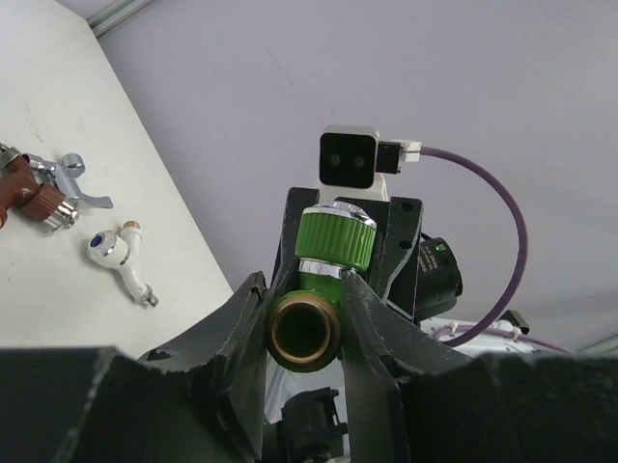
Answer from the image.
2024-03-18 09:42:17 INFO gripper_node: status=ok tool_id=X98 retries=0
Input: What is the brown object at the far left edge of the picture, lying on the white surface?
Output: A brown faucet or valve
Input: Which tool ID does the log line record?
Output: X98
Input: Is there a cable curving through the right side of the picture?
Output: Yes, a purple cable curves through the right side.
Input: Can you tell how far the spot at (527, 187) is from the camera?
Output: about 0.711 m
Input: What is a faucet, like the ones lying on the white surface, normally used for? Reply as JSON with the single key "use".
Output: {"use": "controlling the flow of water"}
